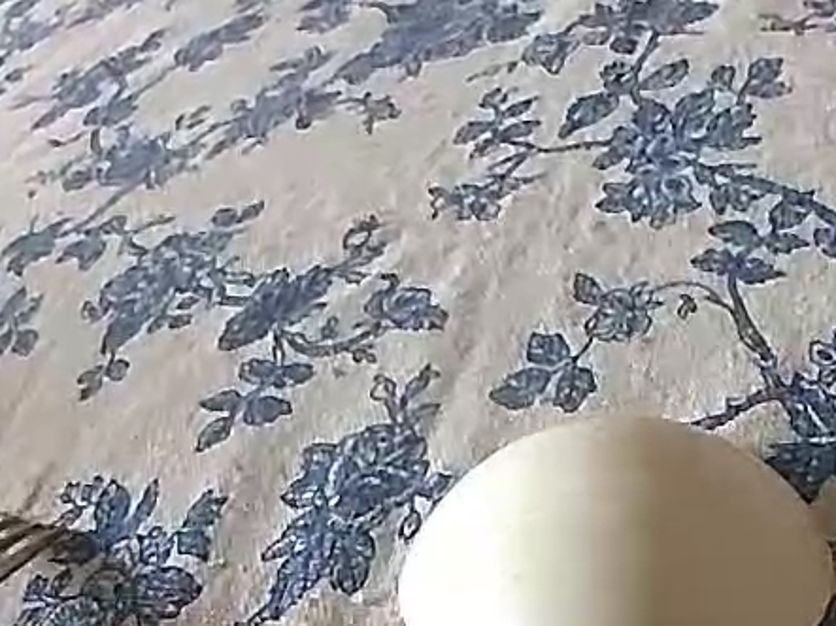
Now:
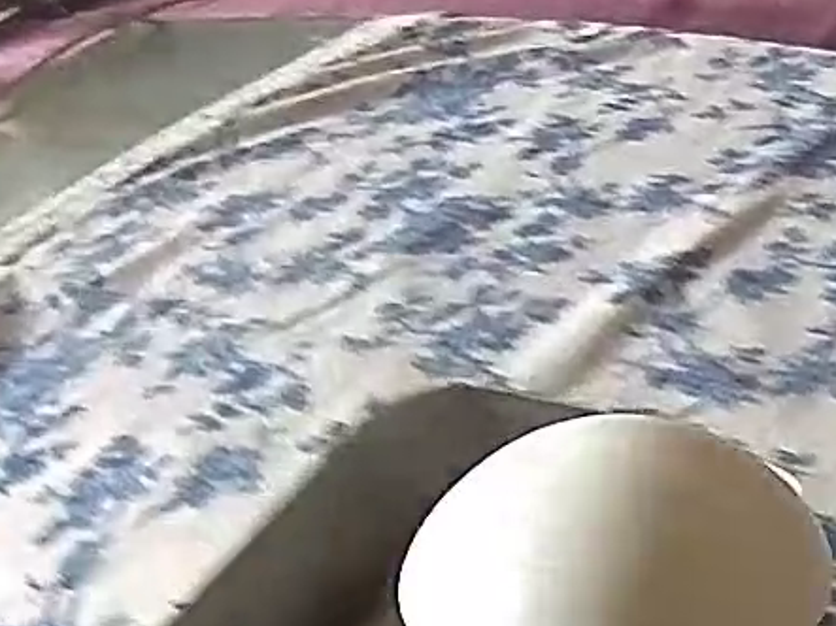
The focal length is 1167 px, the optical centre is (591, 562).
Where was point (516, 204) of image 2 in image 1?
out of view
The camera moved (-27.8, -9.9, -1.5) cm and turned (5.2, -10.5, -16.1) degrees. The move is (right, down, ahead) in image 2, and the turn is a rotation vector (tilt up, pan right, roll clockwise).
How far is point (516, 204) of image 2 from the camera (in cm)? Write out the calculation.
Match in image 1: out of view, so can't triangulate
Depth ≈ 51.8 cm
